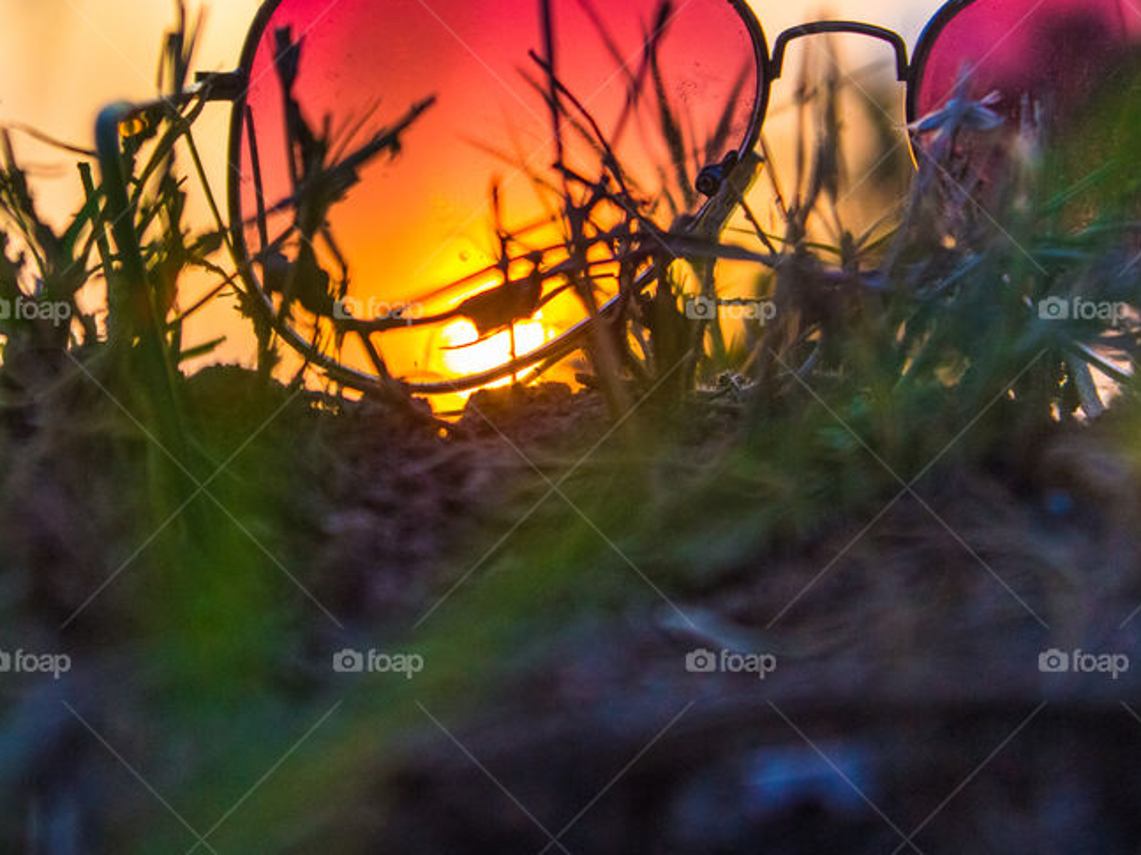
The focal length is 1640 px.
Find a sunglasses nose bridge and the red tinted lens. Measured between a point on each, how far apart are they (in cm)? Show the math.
Sunglasses nose bridge: at (838, 29), depth ≈ 19.1 cm
Red tinted lens: at (473, 138), depth ≈ 17.2 cm
Gap in the image plane ≈ 4.7 cm
Depth gap = 19.1 - 17.2 = 1.9 cm
Straight-line distance = √(gap in the image plane² + depth gap²) = √(4.7² + 1.9²) = 5.1 cm
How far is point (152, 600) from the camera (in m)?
0.094
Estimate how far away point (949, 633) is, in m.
0.091
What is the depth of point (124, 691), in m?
0.091
